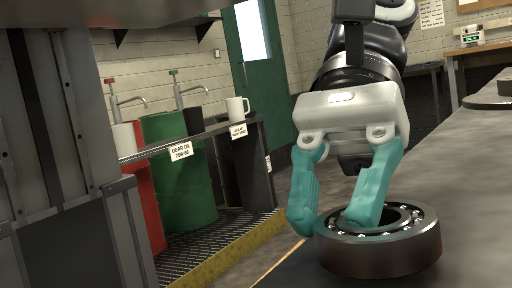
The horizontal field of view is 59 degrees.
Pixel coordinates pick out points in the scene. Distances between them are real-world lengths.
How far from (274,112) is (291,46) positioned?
2.825 feet

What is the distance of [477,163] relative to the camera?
44.1 cm

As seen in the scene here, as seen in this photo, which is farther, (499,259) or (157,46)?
(157,46)

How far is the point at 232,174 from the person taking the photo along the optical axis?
330.0cm

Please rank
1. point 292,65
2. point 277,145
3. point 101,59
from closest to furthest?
point 101,59 → point 277,145 → point 292,65

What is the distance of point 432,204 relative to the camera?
0.351 m

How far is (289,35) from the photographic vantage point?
491.3 centimetres

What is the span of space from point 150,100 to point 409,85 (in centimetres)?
257.0

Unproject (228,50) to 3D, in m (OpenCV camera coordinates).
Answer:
(-0.242, -0.823, 3.974)

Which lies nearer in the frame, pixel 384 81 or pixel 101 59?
pixel 384 81

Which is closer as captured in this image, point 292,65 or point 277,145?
point 277,145

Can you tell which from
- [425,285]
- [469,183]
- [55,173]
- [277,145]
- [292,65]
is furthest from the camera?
[292,65]

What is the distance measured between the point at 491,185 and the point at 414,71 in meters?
4.274

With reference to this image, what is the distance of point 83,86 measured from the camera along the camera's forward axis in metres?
0.531

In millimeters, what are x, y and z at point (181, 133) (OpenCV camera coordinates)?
(-462, -65, 2800)

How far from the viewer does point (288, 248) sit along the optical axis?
2601 mm

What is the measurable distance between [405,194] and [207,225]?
261.0cm

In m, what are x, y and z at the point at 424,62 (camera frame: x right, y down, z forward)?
(1.603, -0.775, 4.296)

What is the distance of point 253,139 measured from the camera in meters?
2.908

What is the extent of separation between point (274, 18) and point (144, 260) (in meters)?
4.335

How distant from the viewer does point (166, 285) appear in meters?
2.115

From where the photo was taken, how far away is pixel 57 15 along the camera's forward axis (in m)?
0.431

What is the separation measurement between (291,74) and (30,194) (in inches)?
178.78
